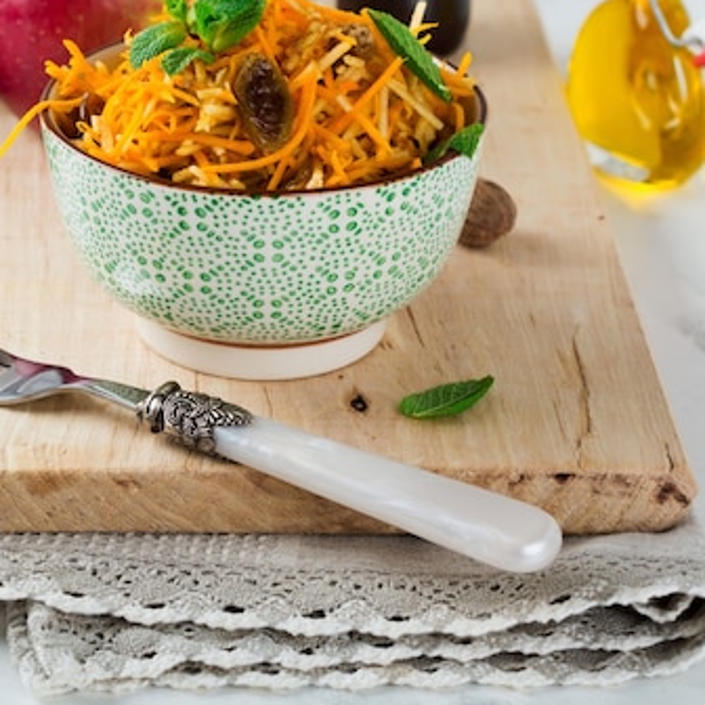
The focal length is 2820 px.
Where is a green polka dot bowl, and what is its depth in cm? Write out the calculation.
Position in the image: (259, 257)
Edge pixels: (78, 252), (443, 265)
Apparent size = √((443 - 78)² + (265 - 252)²) = 365 px
Physical size ≈ 10.1 cm
Distance from the camera = focal length × physical size / apparent size = 2820 × 10.1 / 365 = 78.0 cm
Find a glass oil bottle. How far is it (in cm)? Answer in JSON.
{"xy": [651, 53], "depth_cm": 95.1}
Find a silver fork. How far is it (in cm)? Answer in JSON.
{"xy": [231, 437], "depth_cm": 75.3}
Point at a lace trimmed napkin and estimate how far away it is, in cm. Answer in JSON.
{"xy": [322, 607], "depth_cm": 73.9}
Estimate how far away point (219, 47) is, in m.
0.776
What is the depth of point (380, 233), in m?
0.768
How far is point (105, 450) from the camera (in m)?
0.768
